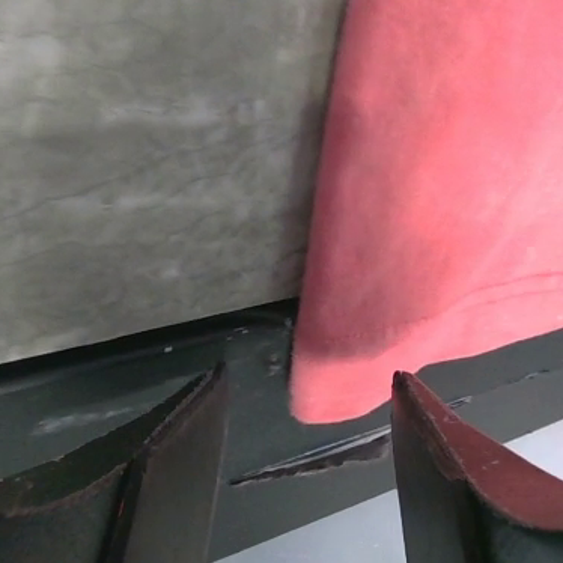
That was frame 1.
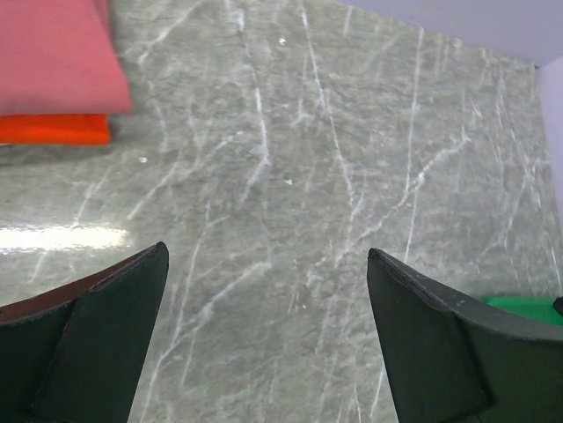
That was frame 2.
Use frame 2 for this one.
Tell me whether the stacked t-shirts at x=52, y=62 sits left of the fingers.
Yep
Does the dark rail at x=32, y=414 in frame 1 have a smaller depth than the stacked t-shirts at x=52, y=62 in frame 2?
Yep
